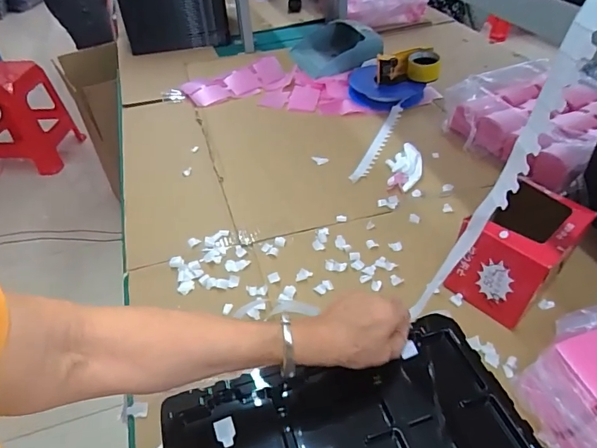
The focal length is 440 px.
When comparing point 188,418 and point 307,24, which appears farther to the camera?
point 307,24

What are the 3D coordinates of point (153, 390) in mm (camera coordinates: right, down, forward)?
(-121, 138, 365)

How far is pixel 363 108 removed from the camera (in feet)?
3.793

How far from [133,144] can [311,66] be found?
0.600 metres

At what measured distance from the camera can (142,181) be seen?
1243 mm

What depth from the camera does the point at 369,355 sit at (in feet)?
1.364

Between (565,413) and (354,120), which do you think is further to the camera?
(354,120)

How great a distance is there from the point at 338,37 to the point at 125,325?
4.316 feet

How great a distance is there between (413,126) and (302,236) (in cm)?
46.9

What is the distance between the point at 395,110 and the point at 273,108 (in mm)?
322

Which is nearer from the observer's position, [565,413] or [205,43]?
[565,413]

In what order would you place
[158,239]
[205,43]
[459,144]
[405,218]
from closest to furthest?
[405,218] < [459,144] < [158,239] < [205,43]

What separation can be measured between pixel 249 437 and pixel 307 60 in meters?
1.216

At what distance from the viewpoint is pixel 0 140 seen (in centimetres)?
225.7

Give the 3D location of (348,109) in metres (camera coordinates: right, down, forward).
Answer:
(0.134, -0.305, 1.163)

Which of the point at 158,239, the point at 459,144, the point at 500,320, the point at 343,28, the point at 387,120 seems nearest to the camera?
the point at 500,320

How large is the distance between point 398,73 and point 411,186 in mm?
442

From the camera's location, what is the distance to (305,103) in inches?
46.73

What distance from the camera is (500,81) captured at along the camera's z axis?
108.9cm

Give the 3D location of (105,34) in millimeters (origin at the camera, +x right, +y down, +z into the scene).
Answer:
(-800, -783, 1813)

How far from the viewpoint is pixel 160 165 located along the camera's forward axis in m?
1.229

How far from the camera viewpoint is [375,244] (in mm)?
780

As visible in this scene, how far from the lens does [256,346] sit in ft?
1.264
